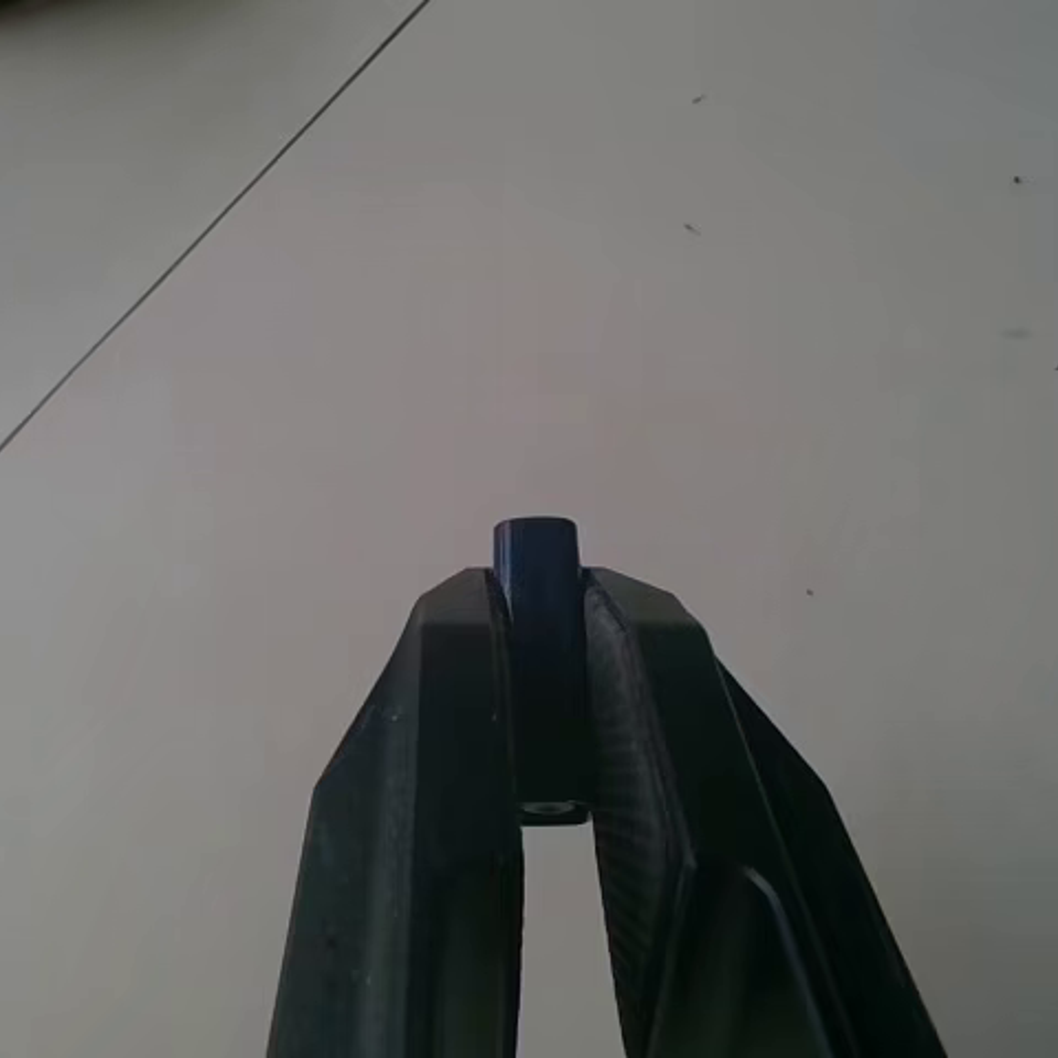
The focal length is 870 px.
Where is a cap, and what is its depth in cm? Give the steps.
Position in the image: (538, 571)
Opposite edges: (532, 519), (563, 824)
Apparent span = √((563 - 532)² + (824 - 519)²) = 307 px
Real span ≈ 3.3 cm
Distance from the camera = focal length · real span / apparent span = 870 · 3.3 / 307 = 9.4 cm
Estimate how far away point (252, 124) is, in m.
0.270
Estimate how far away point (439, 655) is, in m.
0.073
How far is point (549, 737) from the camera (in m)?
0.083
